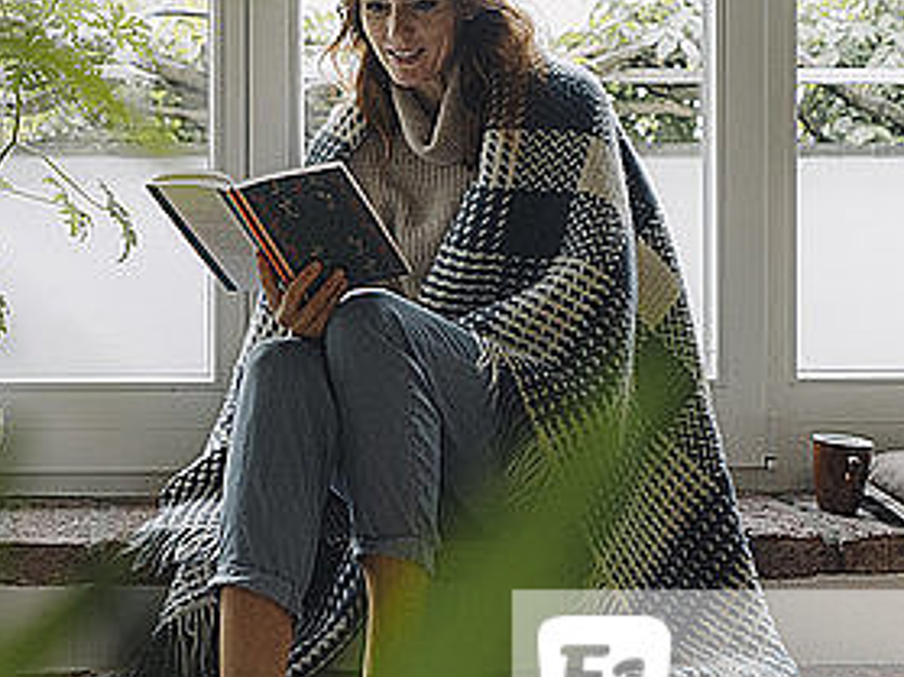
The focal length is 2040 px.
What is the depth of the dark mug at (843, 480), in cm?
296.7
